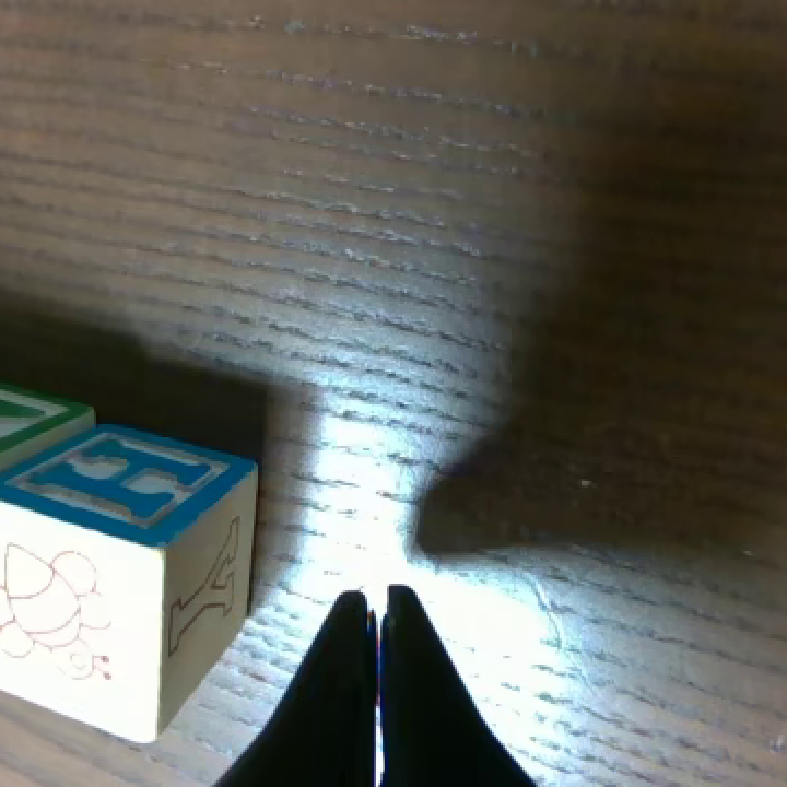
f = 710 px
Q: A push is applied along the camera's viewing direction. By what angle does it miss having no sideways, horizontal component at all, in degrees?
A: ~22 degrees
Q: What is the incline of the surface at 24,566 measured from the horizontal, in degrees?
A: ~2 degrees
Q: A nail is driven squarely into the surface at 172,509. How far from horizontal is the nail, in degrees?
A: ~1 degree
